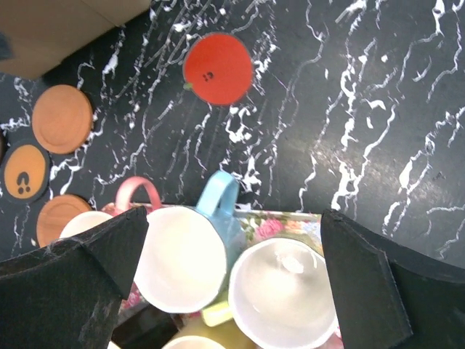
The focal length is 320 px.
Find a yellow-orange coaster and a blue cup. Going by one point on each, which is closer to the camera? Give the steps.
Yellow-orange coaster: pixel (25, 171), depth: about 42.4 cm
Blue cup: pixel (194, 243), depth: about 24.5 cm
Depths: 24.5 < 42.4
Closer to the camera: blue cup
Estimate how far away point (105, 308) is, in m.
0.106
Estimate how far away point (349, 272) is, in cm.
10.9
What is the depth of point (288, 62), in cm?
34.6
